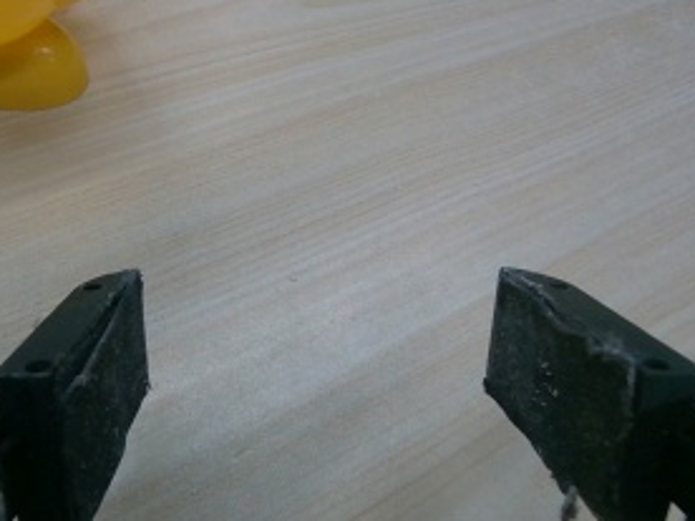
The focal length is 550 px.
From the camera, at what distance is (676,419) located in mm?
72

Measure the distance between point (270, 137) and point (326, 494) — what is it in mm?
107

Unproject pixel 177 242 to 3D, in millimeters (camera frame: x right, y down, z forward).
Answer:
(-46, -5, 143)

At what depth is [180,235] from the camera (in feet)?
0.473

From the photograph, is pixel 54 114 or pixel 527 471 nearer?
pixel 527 471

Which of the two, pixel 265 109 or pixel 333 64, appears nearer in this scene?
pixel 265 109

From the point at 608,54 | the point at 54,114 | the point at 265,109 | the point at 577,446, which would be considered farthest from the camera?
the point at 608,54

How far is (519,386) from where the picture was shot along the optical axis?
0.095 meters

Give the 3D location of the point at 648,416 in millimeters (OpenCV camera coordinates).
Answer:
(36, 19, 71)

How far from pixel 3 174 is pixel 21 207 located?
14 millimetres

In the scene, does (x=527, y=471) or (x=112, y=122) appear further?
(x=112, y=122)

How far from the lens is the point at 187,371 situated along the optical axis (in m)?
0.124

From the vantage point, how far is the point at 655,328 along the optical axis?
164mm

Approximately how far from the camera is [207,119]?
17.0 centimetres

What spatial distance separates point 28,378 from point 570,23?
10.09 inches

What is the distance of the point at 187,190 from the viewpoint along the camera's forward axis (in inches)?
6.02

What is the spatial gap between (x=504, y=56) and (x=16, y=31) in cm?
17.4

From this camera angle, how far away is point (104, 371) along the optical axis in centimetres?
7.5

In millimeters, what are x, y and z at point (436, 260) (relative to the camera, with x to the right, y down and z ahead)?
(25, 0, 160)

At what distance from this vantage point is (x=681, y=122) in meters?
0.223

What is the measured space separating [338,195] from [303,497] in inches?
3.37

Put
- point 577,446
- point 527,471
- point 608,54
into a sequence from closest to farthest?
point 577,446 → point 527,471 → point 608,54
